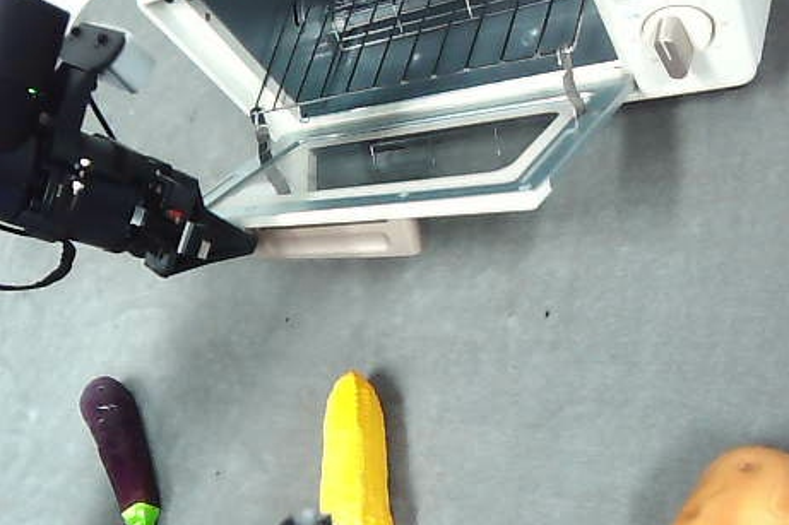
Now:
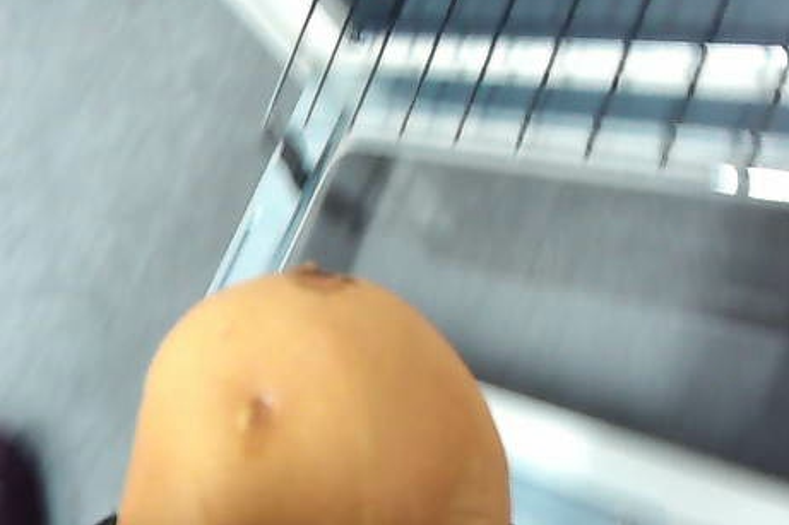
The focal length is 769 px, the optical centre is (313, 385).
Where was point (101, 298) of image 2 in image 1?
[165, 297]
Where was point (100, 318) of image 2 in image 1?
[165, 308]
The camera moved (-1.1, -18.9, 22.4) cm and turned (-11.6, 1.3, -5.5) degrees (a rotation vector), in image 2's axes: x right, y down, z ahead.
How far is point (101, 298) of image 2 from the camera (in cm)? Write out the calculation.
Match in image 1: (165, 297)
Lens distortion: small
Corrected for the turn = (165, 297) rotated by (11.6, -1.3, 5.5) degrees = (157, 117)
Shift in y = 117 − 298 = -181 px
Pixels from centre = 117 − 385 = -268 px
Depth = (focal length × move down − pixels from centre × move ahead) / shift = (769 × (-18.9) − (-268) × 22.4) / (-181) = (-14534.1 − (-6003.2)) / (-181) = -8530.9 / (-181) = 47.1 cm
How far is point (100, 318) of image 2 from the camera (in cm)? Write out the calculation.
Match in image 1: (165, 308)
Lens distortion: small
Corrected for the turn = (165, 308) rotated by (11.6, -1.3, 5.5) degrees = (156, 129)
Shift in y = 129 − 318 = -189 px
Pixels from centre = 129 − 385 = -256 px
Depth = (focal length × move down − pixels from centre × move ahead) / shift = (769 × (-18.9) − (-256) × 22.4) / (-189) = (-14534.1 − (-5734.4)) / (-189) = -8799.7 / (-189) = 46.6 cm
